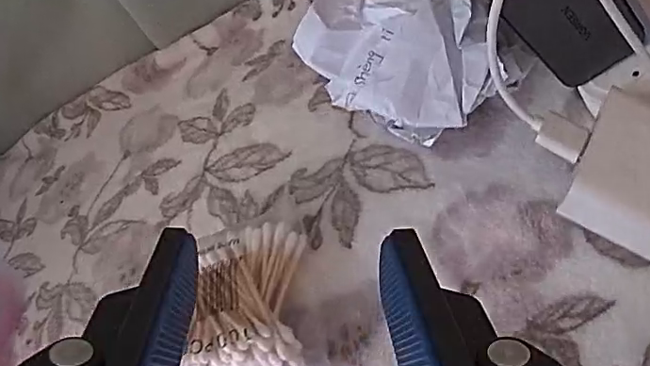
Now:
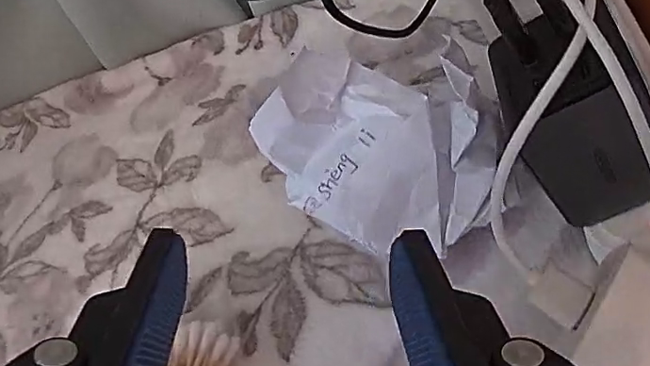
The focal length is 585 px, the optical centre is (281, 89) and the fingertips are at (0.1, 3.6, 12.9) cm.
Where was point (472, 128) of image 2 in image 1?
[467, 12]
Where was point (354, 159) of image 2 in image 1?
[379, 53]
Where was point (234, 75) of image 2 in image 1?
[273, 34]
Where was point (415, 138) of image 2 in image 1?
[424, 28]
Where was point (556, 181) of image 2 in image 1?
[543, 46]
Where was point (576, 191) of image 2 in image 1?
[562, 55]
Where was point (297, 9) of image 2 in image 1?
out of view
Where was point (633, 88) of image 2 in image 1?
out of view
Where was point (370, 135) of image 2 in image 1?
[389, 31]
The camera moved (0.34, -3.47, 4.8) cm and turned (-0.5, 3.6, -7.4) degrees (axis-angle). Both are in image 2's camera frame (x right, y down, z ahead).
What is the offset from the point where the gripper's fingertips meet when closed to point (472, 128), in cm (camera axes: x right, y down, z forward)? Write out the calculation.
Match in image 1: (467, 12)
Lens distortion: small
With the camera's turn undone = (467, 12) rotated by (0.5, -3.6, 7.4) degrees = (436, 30)
Disparity in y = 30 − 128 = -98 px
Pixels from centre = 30 − 89 = -59 px
Depth = (focal length × move down − pixels from centre × move ahead) ÷ disparity = (585 × (-3.47) − (-59) × 4.8) ÷ (-98) = (-2029.95 − (-283.2)) ÷ (-98) = -1746.75 ÷ (-98) = 17.8 cm
Right of the camera ≈ 6.1 cm
Down from the camera ≈ 1.2 cm
Offset = (right, down, depth) − fingertips = (6.1, 1.2, 17.8) − (0.1, 3.6, 12.9) = (6.0, -2.4, 4.9) cm
If I closed now, would that point be between the fingertips? no
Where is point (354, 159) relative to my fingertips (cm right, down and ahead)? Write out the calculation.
Match in image 1: (379, 53)
Lens distortion: small
With the camera's turn undone = (379, 53) rotated by (0.5, -3.6, 7.4) degrees = (346, 59)
Disparity in y = 59 − 159 = -100 px
Pixels from centre = 59 − 89 = -30 px
Depth = (focal length × move down − pixels from centre × move ahead) ÷ disparity = (585 × (-3.47) − (-30) × 4.8) ÷ (-100) = (-2029.95 − (-144)) ÷ (-100) = -1885.95 ÷ (-100) = 18.9 cm
Right of the camera = (x − centre x) × depth ÷ focal length = (354 − 281) × 18.9 ÷ 585 = 2.4 cm
Down from the camera = (y − centre y) × depth ÷ focal length = (159 − 89) × 18.9 ÷ 585 = 2.3 cm
Offset = (right, down, depth) − fingertips = (2.4, 2.3, 18.9) − (0.1, 3.6, 12.9) = (2.3, -1.3, 6.0) cm
If I closed now, would that point be between the fingertips? no
